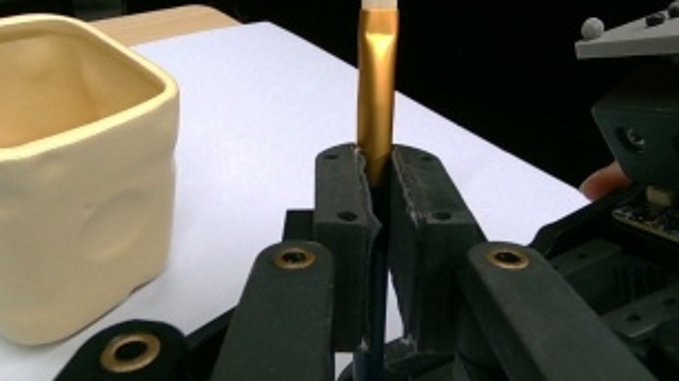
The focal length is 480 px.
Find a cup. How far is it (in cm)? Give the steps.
Position in the image: (25, 111)
Edge pixels: (26, 16), (26, 344)
Span in the image = 344 − 16 = 328 px
Physical span ≈ 13.5 cm
Distance from the camera = focal length × physical span / span in the image = 480 × 13.5 / 328 = 19.8 cm
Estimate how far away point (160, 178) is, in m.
0.200
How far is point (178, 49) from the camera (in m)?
0.433
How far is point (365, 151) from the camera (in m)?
0.106
